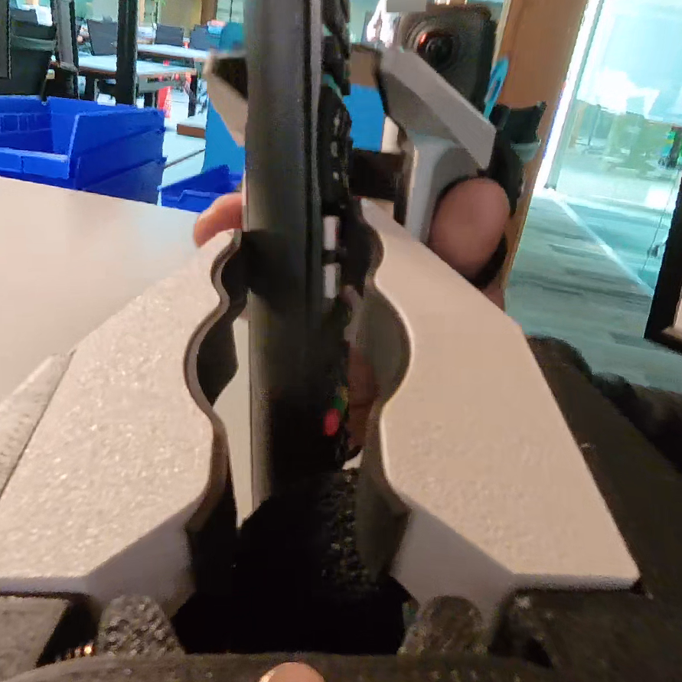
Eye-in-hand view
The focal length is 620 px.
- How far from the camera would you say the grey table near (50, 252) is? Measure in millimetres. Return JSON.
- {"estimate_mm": 483}
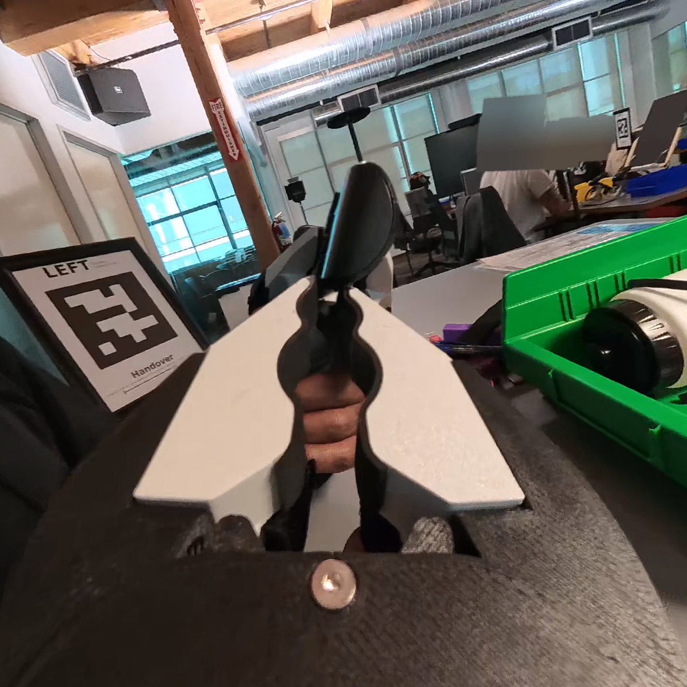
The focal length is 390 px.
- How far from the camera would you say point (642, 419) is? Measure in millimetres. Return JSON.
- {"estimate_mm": 194}
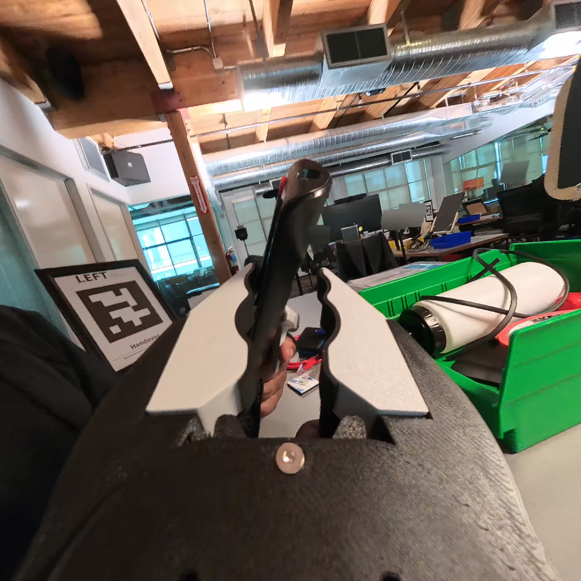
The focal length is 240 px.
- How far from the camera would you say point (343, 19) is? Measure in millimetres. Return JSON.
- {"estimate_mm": 2793}
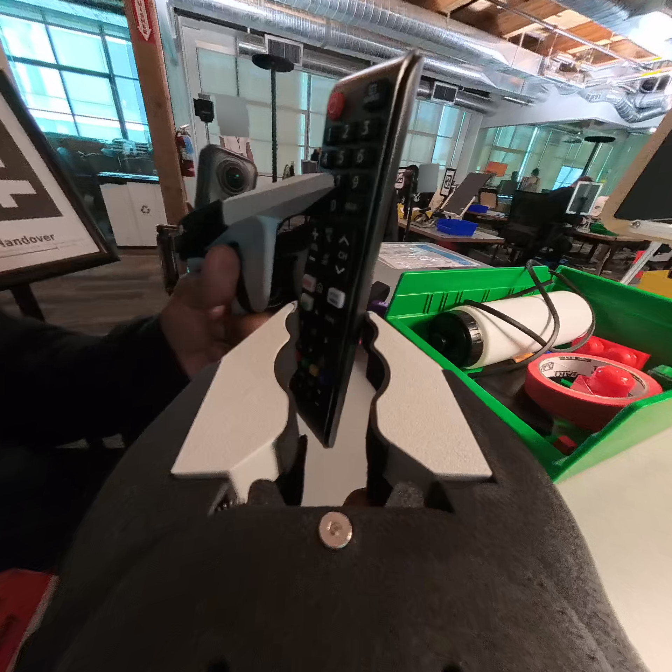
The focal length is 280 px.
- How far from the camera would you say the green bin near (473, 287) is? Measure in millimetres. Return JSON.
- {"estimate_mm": 353}
